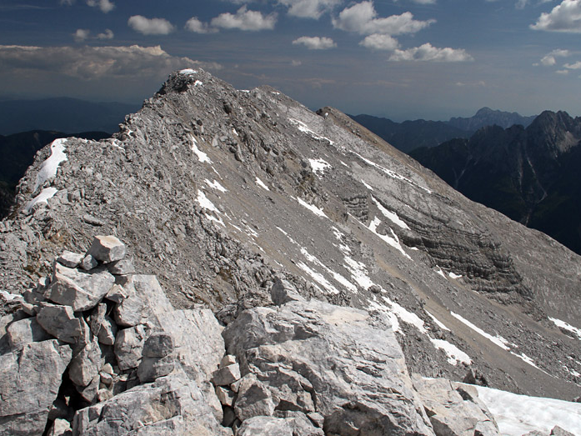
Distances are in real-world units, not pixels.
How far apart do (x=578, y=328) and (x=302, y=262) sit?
69.0 metres

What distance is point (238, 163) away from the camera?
49386 mm

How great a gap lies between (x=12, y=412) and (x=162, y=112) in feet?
127

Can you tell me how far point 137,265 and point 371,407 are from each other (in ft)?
45.7

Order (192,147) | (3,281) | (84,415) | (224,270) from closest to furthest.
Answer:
(84,415) → (3,281) → (224,270) → (192,147)

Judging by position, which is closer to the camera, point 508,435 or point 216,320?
point 216,320

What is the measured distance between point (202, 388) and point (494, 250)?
256 feet

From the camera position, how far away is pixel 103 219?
70.7 ft

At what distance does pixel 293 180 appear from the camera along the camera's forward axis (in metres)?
57.9

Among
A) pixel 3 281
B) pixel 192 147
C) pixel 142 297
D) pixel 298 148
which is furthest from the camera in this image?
pixel 298 148

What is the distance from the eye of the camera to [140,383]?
1085 cm

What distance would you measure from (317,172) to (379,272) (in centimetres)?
2595

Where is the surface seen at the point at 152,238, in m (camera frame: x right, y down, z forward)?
(-7.65, 1.10, 23.25)

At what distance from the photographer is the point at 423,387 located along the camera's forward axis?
15052 millimetres

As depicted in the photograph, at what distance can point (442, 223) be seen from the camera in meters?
77.3

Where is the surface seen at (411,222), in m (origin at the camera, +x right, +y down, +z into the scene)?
(21.89, 0.72, 74.28)

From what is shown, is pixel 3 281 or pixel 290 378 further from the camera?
pixel 3 281

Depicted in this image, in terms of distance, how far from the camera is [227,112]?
56.4 m

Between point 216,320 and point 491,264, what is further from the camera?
point 491,264

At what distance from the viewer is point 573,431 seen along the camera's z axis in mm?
19110

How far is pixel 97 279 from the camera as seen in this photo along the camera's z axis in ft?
37.5

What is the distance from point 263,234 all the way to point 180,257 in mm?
12811

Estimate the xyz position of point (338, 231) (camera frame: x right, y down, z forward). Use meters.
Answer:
(6.17, 1.70, 53.35)
